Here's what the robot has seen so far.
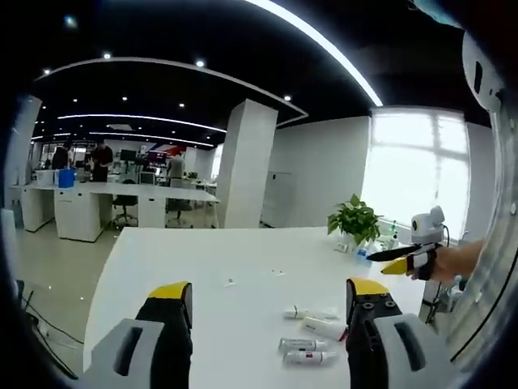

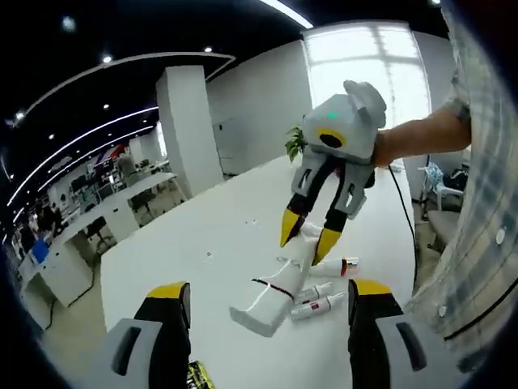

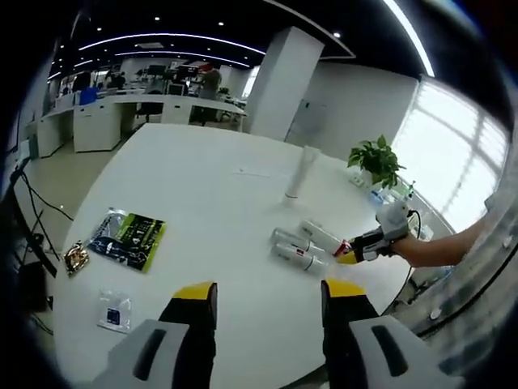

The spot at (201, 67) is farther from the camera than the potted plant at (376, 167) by 2.6 m.
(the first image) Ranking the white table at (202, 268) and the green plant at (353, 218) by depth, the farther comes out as the green plant.
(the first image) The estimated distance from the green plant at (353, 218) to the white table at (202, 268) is 0.9 m.
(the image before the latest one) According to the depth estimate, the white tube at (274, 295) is 0.1 m from the camera.
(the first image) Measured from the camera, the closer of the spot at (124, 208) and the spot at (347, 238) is the spot at (347, 238).
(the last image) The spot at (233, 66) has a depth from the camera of 4.5 m.
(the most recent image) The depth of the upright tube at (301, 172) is 0.4 m.
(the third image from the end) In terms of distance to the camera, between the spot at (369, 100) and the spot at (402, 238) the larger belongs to the spot at (369, 100).
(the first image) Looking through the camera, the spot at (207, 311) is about 0.4 m away.
